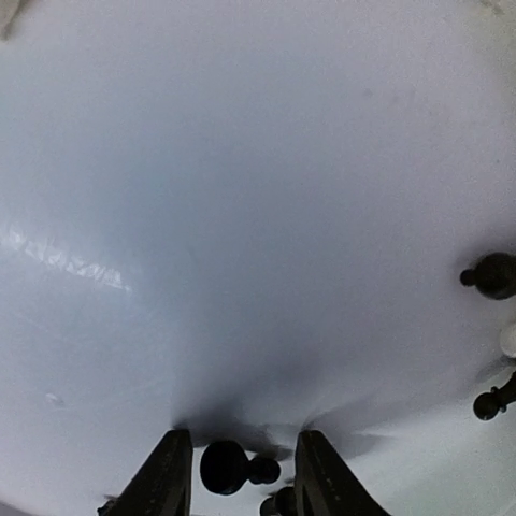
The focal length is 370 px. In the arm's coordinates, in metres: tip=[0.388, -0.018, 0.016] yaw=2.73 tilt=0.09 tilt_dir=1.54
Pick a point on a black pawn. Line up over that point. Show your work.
Black pawn: at (226, 470)
Spot straight below the gripper: (243, 450)
Gap right in the picture ≈ -0.005 m
Gap up in the picture ≈ 0.003 m
Picture right, in the arm's axes = (cos(yaw), sin(yaw)) = (cos(2.73), sin(2.73)) = (-0.916, 0.400)
Picture up, in the arm's axes = (-sin(yaw), cos(yaw)) = (-0.400, -0.916)
Move = gap right · picture right + gap up · picture up = -0.005 · (-0.916, 0.400) + 0.003 · (-0.400, -0.916) = (0.003, -0.005) m
New position = tip + move = (0.388, -0.018) + (0.003, -0.005) = (0.391, -0.023) m
Length of the move = √(0.003² + (-0.005)²) = 0.006 m
Lined up before the move (within 0.02 m)? 0.006 < 0.02, so yes
